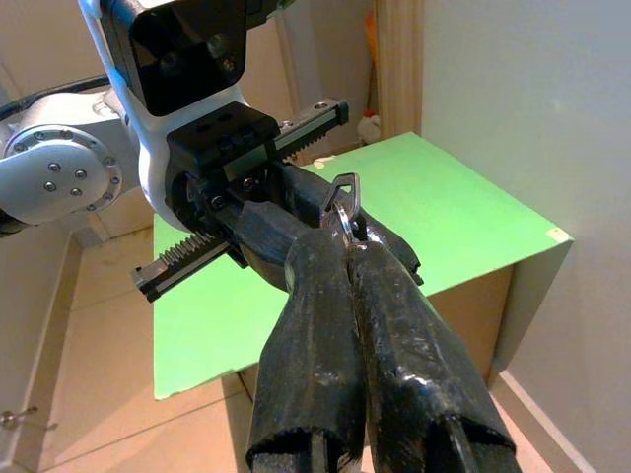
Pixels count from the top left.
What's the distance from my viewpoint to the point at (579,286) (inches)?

About 24 in

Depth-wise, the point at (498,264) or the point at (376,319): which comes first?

The point at (376,319)

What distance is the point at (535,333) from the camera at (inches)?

About 30 in

